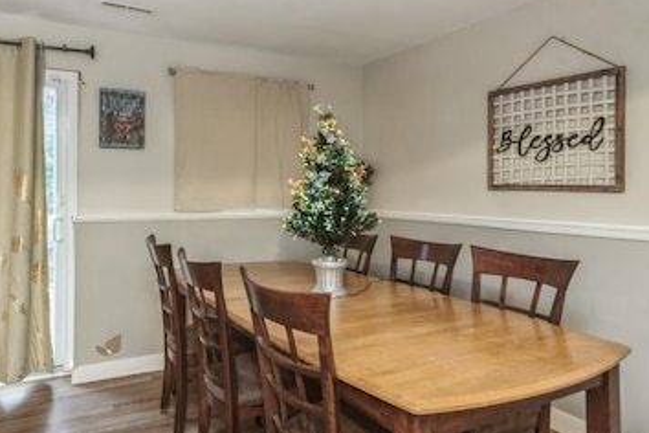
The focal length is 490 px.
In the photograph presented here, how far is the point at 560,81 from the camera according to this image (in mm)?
2753

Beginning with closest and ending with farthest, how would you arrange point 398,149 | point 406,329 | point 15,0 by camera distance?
point 406,329, point 15,0, point 398,149

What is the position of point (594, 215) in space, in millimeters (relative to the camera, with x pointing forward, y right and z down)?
(2658, 1292, -14)

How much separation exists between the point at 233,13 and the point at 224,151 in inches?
39.5

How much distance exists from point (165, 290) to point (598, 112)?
2.29 metres

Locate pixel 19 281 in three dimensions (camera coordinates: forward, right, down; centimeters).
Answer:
(270, -182, 39)

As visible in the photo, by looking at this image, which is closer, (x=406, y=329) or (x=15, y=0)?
(x=406, y=329)

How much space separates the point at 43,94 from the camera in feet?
9.07

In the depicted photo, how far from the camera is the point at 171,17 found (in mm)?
2836

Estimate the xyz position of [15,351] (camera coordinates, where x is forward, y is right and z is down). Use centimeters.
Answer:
(273, -185, 81)

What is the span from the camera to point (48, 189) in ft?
9.64

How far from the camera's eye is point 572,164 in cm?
273

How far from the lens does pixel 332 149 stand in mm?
2363

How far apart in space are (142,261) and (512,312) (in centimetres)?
225

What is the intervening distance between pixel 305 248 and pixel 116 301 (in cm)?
151

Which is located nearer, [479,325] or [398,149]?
[479,325]

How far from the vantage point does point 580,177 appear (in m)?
2.69

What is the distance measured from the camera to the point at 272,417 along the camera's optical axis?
63.7 inches

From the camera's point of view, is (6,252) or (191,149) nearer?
(6,252)

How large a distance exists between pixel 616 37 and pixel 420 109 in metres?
1.29

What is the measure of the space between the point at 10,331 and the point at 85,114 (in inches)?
55.2

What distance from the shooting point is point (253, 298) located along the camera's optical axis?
1.48 metres

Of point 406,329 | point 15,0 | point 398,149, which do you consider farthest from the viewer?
point 398,149
